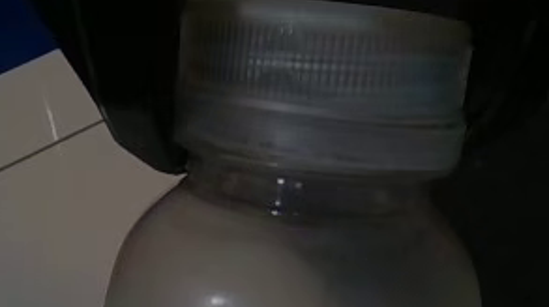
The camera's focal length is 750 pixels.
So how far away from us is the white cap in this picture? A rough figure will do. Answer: approx. 8 cm
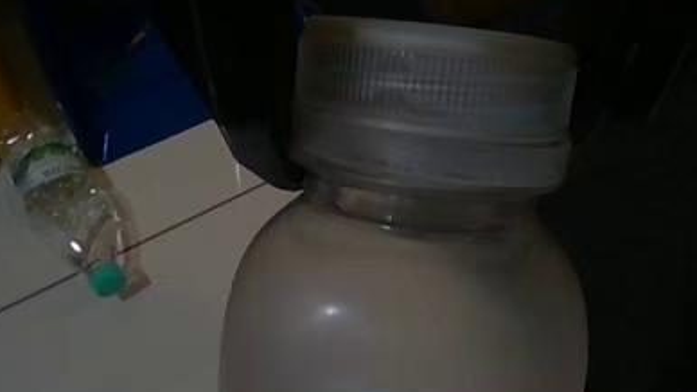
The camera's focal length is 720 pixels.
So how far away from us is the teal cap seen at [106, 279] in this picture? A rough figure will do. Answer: approx. 55 cm
